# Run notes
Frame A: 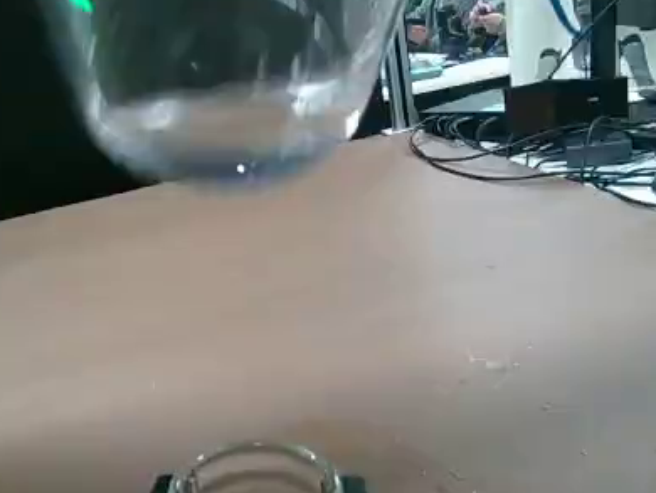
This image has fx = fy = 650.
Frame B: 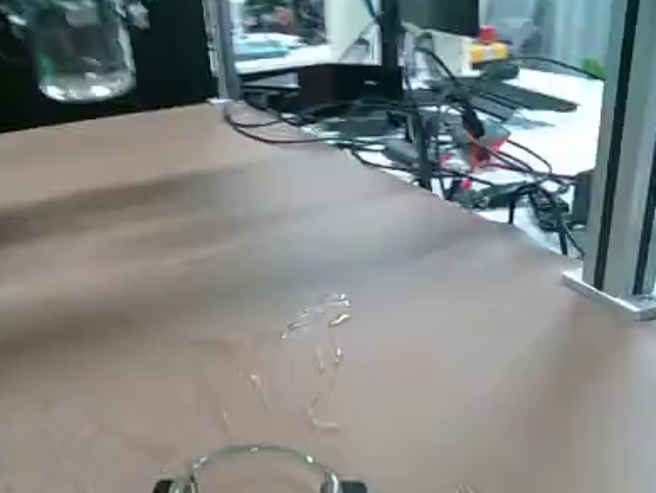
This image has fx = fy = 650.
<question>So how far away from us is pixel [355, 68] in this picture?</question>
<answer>roughly 47.6 inches</answer>
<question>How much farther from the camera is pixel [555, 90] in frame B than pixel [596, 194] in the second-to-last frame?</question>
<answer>20.2 inches</answer>
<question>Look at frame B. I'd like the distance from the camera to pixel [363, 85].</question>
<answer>roughly 48.0 inches</answer>
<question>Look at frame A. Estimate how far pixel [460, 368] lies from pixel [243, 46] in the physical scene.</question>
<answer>roughly 12.1 inches</answer>
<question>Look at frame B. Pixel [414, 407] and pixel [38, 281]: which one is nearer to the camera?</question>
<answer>pixel [414, 407]</answer>
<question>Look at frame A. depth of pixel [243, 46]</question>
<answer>roughly 9.8 inches</answer>
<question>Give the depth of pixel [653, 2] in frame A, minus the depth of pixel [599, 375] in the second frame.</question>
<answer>26.8 inches</answer>
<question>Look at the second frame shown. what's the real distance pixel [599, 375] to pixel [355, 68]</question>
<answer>roughly 35.3 inches</answer>
